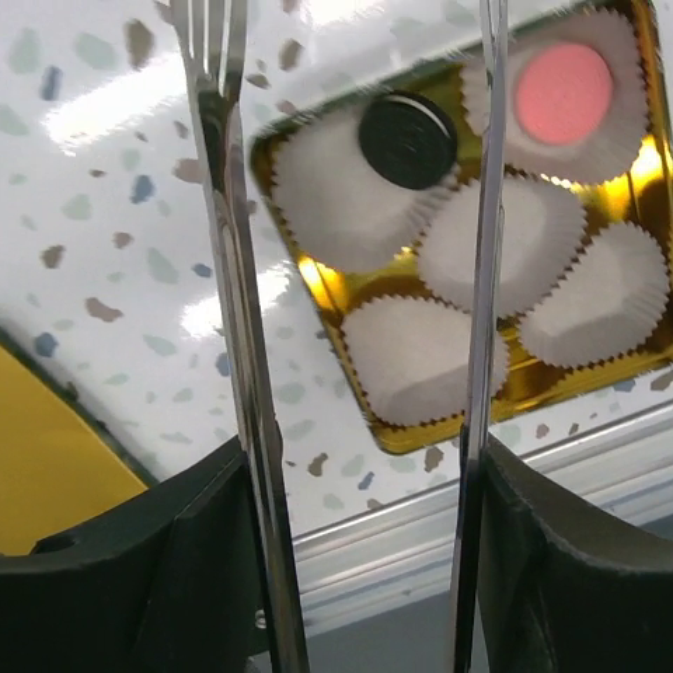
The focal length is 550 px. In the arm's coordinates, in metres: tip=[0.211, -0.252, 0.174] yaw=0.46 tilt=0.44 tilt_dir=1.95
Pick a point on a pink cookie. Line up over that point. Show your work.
Pink cookie: at (565, 87)
Spot straight below the gripper: (367, 281)
Error right in the image: about 0.092 m
Error up in the image: about 0.091 m
Image right, in the arm's axes = (cos(yaw), sin(yaw)) = (cos(0.46), sin(0.46)) = (0.896, 0.444)
Image up, in the arm's axes = (-sin(yaw), cos(yaw)) = (-0.444, 0.896)
Move = error right * image right + error up * image up = 0.092 * (0.896, 0.444) + 0.091 * (-0.444, 0.896) = (0.042, 0.122) m
New position = tip + move = (0.211, -0.252) + (0.042, 0.122) = (0.253, -0.130) m
Distance to move = sqrt(0.042^2 + 0.122^2) = 0.129 m
Lined up to begin with (within 0.02 m)? 0.129 >= 0.02, so no
